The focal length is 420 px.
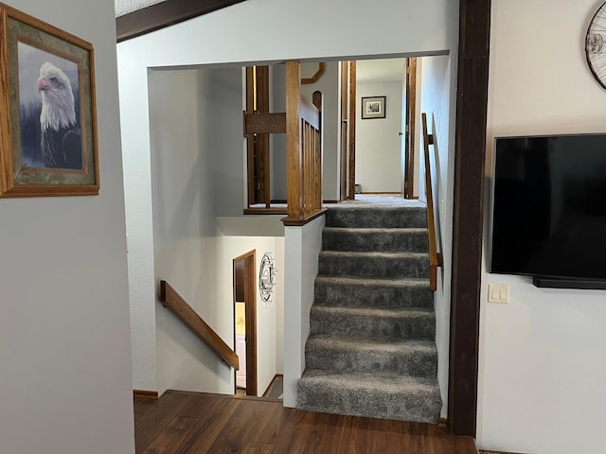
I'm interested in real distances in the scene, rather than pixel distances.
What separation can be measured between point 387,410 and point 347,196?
402 centimetres

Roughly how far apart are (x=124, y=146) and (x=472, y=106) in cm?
226

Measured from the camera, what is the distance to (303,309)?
9.72 feet

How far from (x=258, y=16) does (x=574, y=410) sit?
3.00 metres

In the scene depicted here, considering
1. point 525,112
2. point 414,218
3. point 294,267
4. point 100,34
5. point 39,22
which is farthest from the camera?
point 414,218

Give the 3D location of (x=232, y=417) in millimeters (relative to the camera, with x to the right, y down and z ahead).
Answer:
(-457, 1236, 2744)

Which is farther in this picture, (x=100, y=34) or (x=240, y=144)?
(x=240, y=144)

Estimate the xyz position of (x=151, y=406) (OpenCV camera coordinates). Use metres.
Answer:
(-1.04, 1.24, 2.93)

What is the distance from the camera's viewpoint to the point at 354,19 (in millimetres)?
2564

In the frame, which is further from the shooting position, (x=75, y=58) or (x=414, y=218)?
(x=414, y=218)

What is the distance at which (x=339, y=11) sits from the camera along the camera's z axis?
2578 millimetres

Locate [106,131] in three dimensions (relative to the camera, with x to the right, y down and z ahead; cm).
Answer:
(-77, -37, 165)

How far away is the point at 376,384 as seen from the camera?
2793 mm

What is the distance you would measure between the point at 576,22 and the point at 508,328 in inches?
67.4

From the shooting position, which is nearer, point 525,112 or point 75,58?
point 75,58

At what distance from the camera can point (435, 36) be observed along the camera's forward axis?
8.13ft

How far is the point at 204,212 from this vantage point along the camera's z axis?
13.1 ft

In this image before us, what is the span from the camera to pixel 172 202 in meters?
3.29

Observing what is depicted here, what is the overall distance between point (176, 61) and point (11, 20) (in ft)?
5.44

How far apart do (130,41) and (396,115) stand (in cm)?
604

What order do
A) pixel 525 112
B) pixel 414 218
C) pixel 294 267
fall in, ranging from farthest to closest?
pixel 414 218, pixel 294 267, pixel 525 112

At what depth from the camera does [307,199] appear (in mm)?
3363

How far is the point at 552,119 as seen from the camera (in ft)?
7.62
